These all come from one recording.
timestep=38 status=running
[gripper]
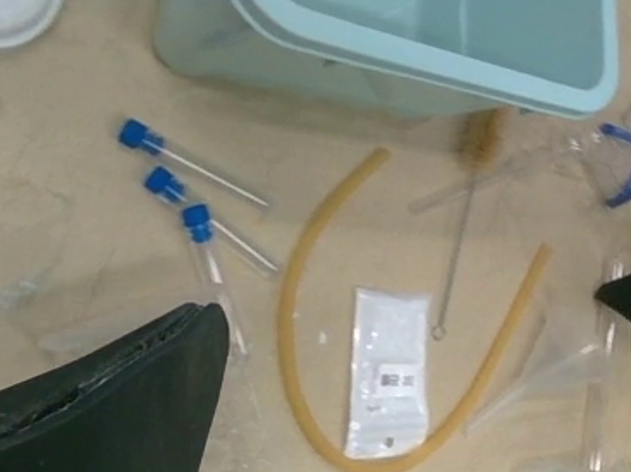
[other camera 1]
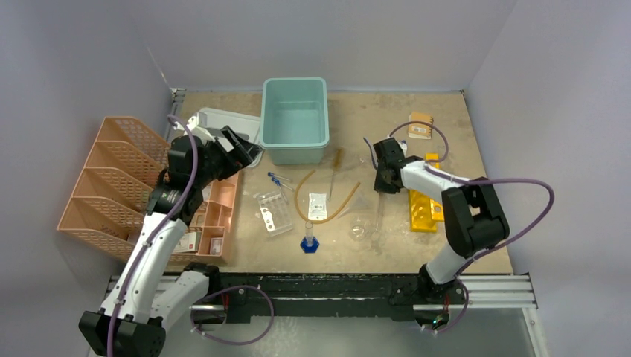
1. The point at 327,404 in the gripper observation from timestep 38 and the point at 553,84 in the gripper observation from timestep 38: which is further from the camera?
The point at 327,404 in the gripper observation from timestep 38, I'd say.
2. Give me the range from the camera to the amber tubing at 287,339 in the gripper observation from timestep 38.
Looks like 16.3 in.
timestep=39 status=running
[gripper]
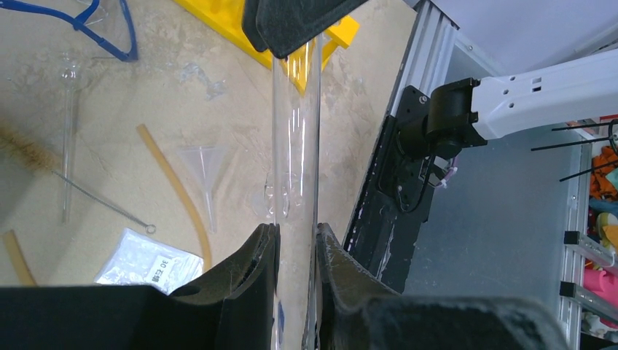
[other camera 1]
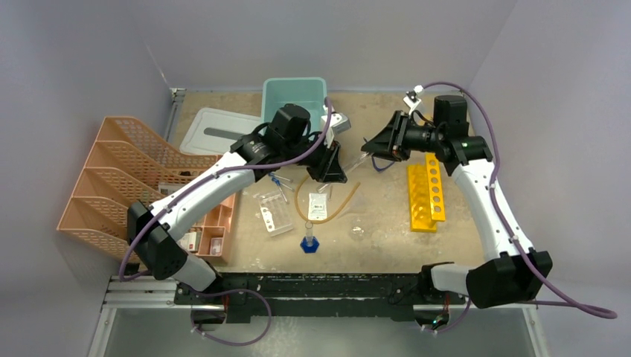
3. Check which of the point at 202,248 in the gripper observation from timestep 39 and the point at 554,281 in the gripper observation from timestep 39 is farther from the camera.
The point at 554,281 in the gripper observation from timestep 39, by depth.
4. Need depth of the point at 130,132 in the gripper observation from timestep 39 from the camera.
I'd estimate 13.8 in.
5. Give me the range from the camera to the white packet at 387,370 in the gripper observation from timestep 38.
Its depth is about 17.4 in.
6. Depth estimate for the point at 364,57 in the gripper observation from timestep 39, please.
It's about 20.4 in away.
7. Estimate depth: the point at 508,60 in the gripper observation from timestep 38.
I'd say 16.1 in.
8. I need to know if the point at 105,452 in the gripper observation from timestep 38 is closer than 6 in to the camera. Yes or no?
yes
